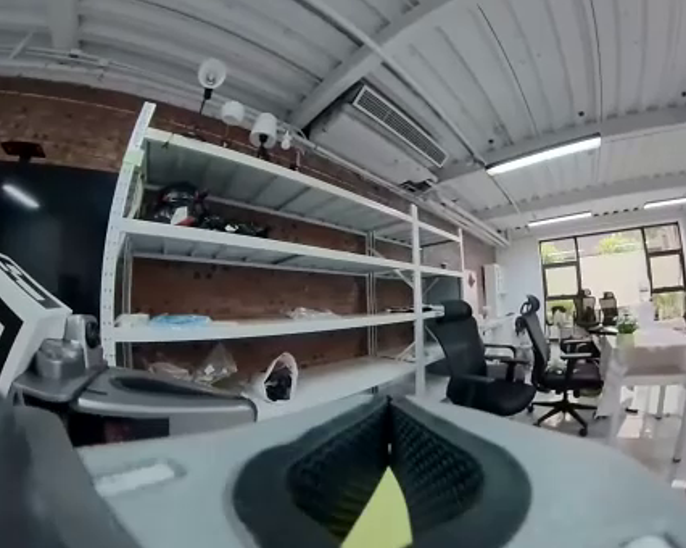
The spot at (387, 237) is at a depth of 278 cm.
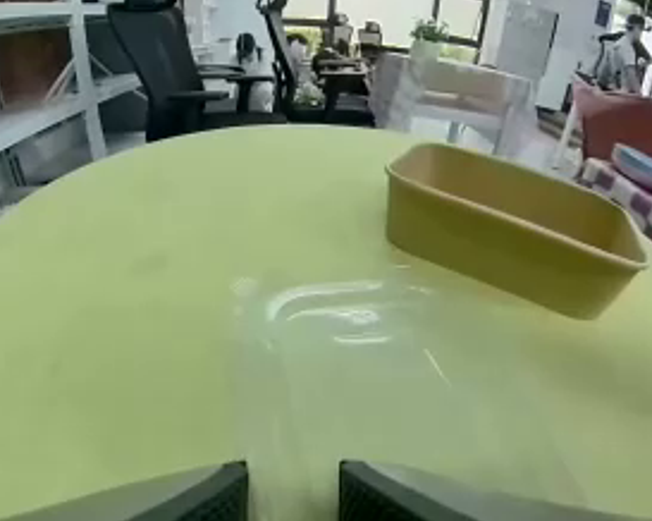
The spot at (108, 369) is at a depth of 14 cm.
